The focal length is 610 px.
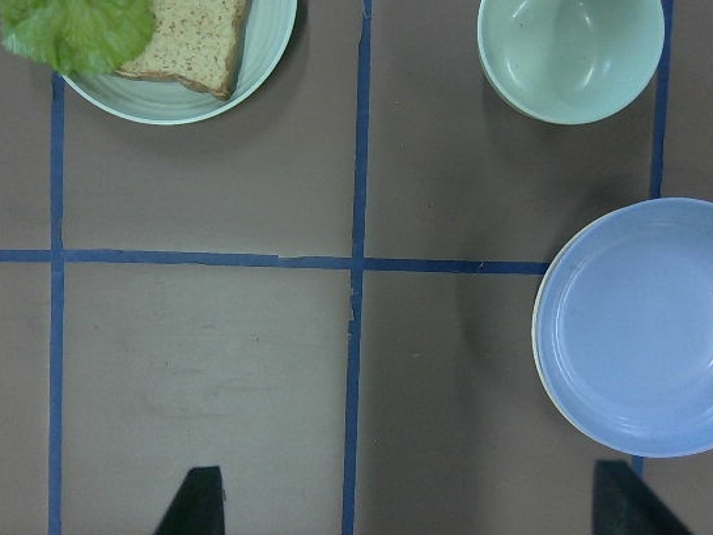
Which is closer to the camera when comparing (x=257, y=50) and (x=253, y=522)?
(x=257, y=50)

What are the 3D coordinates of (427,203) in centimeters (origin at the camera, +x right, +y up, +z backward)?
(5.7, 5.2, -48.9)

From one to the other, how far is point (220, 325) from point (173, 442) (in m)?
0.105

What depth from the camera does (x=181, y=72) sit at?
453 mm

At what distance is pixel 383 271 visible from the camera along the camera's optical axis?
1.611 ft

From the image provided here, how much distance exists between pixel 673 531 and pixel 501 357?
1.280 feet

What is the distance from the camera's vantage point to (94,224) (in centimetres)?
48.5

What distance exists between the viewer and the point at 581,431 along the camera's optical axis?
476 mm

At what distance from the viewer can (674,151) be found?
1.614 ft

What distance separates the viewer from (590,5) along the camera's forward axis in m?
0.463

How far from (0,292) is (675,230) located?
0.540m

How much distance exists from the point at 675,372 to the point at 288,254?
0.331 m

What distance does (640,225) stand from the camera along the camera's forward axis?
1.552 ft

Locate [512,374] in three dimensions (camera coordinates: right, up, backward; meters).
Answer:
(0.128, -0.088, -0.500)

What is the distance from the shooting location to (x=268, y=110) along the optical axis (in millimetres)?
482

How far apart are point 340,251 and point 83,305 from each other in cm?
21.2

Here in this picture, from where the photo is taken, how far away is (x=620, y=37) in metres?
0.454

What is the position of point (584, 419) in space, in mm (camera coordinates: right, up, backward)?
(180, -120, -481)

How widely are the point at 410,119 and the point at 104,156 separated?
9.70 inches

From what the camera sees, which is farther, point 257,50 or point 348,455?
point 348,455
